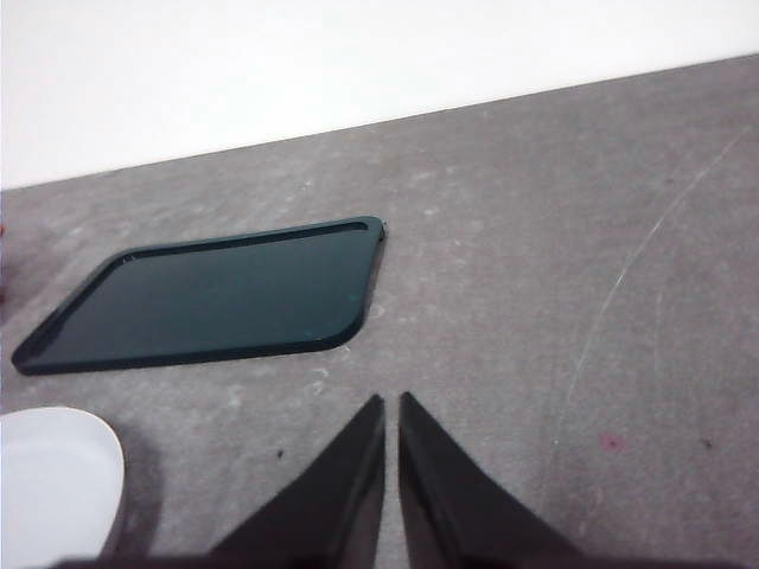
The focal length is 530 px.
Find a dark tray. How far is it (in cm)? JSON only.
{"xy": [214, 296], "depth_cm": 41.2}
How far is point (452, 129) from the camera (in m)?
0.624
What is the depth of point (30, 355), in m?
0.394
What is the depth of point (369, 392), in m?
0.296
